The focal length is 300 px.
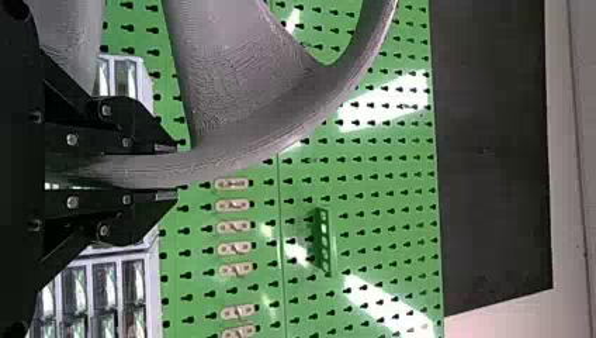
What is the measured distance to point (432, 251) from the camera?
2.900 ft

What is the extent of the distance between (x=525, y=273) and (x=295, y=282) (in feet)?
2.947

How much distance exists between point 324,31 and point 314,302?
2.271ft

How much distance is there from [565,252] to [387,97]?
99.3 cm

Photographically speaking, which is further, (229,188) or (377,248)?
(377,248)

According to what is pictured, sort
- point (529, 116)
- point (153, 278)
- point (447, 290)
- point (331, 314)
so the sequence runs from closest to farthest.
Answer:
point (153, 278), point (331, 314), point (447, 290), point (529, 116)

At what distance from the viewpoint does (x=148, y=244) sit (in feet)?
1.701

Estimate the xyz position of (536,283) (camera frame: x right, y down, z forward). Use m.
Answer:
(0.871, 0.411, 1.104)

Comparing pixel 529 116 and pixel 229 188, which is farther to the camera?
pixel 529 116

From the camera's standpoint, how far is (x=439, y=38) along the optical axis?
3.208ft

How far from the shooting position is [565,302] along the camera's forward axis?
3.769 ft

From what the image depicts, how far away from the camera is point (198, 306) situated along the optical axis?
671 millimetres

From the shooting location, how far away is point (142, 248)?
50.6 centimetres

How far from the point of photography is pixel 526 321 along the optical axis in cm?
107.4

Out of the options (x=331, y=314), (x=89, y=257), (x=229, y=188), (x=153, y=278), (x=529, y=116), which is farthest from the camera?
(x=529, y=116)

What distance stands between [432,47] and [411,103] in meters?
0.247

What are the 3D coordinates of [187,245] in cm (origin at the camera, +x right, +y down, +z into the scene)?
(-24.7, 16.3, 66.7)

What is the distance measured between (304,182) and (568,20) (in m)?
1.280

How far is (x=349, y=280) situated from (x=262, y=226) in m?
0.278

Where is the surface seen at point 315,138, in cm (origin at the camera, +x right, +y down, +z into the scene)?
(4.1, -8.5, 77.6)

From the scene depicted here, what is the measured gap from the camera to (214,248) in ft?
2.262

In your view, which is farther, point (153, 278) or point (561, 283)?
point (561, 283)

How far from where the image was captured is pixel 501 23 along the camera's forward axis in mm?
1065
